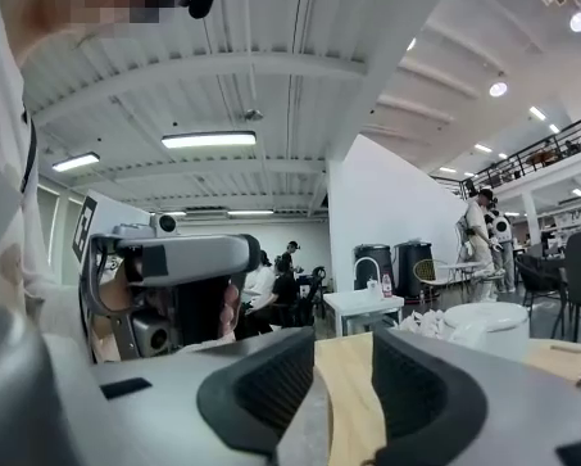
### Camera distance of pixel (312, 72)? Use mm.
1434 mm

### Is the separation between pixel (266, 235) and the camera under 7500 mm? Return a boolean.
true

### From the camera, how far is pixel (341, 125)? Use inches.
83.1 in

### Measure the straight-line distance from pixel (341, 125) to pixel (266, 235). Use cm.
362.7 cm

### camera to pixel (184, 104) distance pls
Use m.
2.008 m

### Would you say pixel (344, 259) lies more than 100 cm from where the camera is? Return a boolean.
true

